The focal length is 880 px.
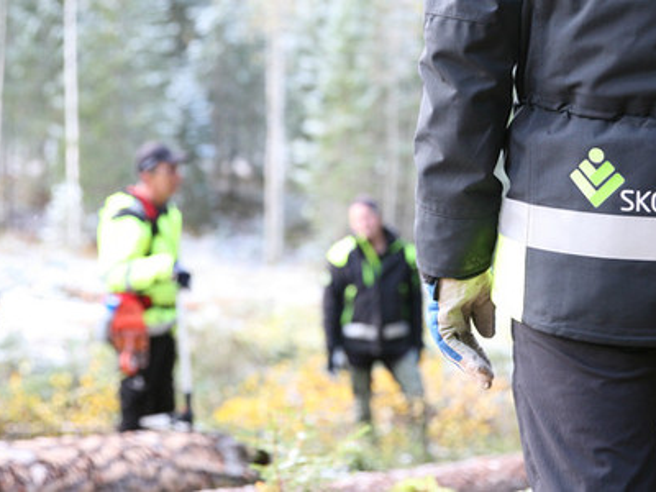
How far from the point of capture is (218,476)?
3.96 metres

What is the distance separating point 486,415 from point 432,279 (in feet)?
24.7

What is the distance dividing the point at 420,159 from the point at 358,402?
6.14m

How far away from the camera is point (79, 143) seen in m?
25.0

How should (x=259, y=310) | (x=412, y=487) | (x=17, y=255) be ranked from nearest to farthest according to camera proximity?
(x=412, y=487)
(x=259, y=310)
(x=17, y=255)

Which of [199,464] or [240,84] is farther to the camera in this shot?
[240,84]

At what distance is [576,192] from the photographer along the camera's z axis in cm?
167

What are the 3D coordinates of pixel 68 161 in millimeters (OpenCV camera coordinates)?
(-7247, -2364, 25161)

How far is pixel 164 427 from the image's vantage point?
20.2 feet

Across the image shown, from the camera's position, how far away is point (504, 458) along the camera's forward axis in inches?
161

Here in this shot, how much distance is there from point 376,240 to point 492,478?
3769mm

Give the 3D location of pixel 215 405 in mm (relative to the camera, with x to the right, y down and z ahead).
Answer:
(-1282, 1835, 10187)

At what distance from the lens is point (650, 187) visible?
1608 mm

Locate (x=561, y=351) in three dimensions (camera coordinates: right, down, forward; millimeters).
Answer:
(464, 210, 1714)

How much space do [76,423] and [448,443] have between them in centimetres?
331

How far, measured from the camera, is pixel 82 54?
82.0 ft

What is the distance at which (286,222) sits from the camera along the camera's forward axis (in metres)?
32.4

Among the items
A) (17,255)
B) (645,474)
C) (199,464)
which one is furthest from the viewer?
(17,255)

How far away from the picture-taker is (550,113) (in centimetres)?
174

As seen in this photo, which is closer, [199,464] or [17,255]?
[199,464]

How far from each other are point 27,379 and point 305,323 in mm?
7037

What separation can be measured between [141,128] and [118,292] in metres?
21.1

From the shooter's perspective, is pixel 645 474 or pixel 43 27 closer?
pixel 645 474
